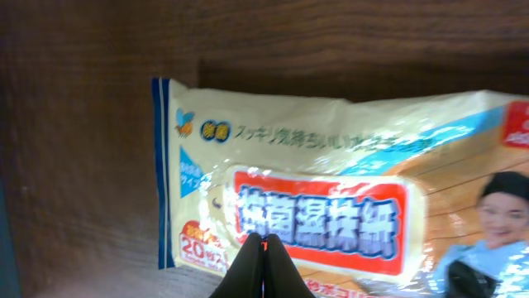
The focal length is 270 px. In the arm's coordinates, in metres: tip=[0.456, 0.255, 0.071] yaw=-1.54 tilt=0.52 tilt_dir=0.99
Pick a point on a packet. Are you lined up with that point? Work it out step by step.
Packet: pixel (359, 178)
Going straight down, the gripper lands at: (299, 207)
Error right in the picture ≈ 0.027 m
Error up in the picture ≈ 0.018 m
Picture right, in the arm's axes = (cos(yaw), sin(yaw)) = (cos(-1.54), sin(-1.54)) = (0.031, -1.000)
Picture up, in the arm's axes = (-sin(yaw), cos(yaw)) = (1.000, 0.031)
Move = error right × picture right + error up × picture up = 0.027 × (0.031, -1.000) + 0.018 × (1.000, 0.031) = (0.019, -0.026) m
Goal = tip + move = (0.456, 0.255) + (0.019, -0.026) = (0.475, 0.229) m
Distance to move = √(0.019² + (-0.026)²) = 0.032 m
Lined up (within 0.02 m)? 0.032 ≥ 0.02, so no
